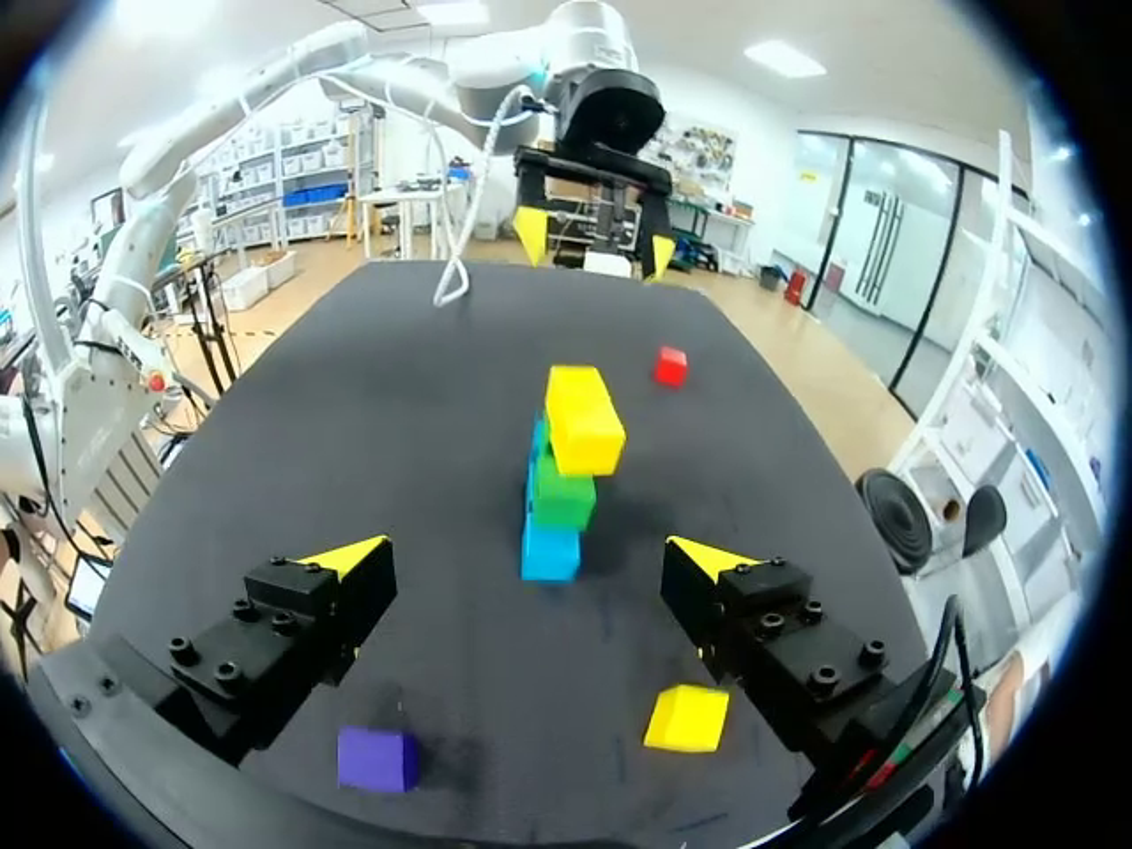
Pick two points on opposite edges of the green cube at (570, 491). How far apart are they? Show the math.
Real size ≈ 3.1 cm
Edges: (535, 489), (595, 494)
Size in the image = √((595 - 535)² + (494 - 489)²) = 60 px
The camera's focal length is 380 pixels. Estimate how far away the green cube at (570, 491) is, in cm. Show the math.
Depth = focal length · real size / size in the image = 380 · 3.1 / 60 = 19.6 cm
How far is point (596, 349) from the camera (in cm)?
43.4
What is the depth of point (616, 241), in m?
2.425
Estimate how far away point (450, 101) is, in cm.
35.4
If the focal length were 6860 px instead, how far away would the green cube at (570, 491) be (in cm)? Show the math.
Depth = focal length · real size / size in the image = 6860 · 3.1 / 60 = 354.4 cm
